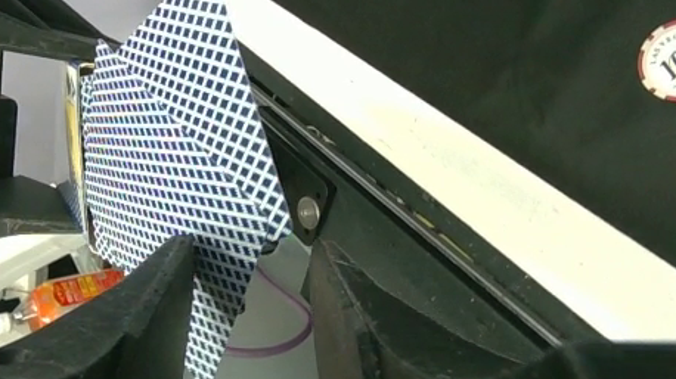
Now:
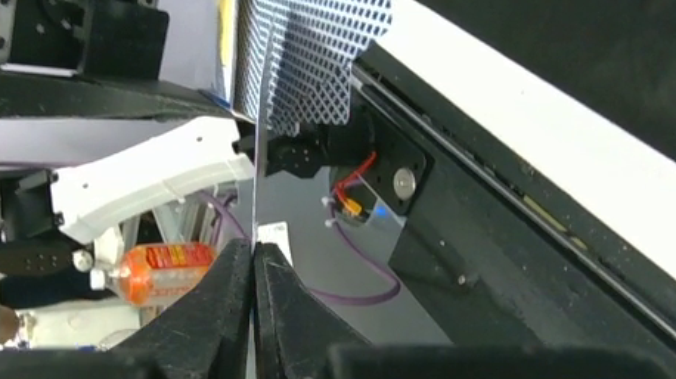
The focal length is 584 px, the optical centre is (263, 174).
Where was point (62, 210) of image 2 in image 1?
out of view
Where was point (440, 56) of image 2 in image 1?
[332, 80]
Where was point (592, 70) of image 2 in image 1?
[481, 99]
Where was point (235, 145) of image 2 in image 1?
hidden
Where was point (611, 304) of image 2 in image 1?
[518, 335]
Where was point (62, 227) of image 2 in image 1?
out of view
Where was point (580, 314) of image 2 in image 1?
[490, 346]
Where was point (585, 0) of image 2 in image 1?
[468, 27]
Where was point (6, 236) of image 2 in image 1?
out of view
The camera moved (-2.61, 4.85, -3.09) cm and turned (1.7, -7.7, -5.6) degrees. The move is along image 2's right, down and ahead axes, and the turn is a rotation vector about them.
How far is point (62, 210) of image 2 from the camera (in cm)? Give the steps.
In image 1: out of view, so can't triangulate
Depth ≈ 55.0 cm
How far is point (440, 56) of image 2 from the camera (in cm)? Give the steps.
In image 1: (332, 80)
Lens distortion: small
With the camera's turn undone = (332, 80) rotated by (-1.7, 7.7, 5.6) degrees = (421, 107)
Shift in y = 107 − 56 = 51 px
Pixels from centre = 107 − 174 = -67 px
Depth = (focal length × move down − pixels from centre × move ahead) ÷ shift = (584 × 4.85 − (-67) × (-3.09)) ÷ 51 = (2832.4 − 207.03) ÷ 51 = 2625.37 ÷ 51 = 51.5 cm
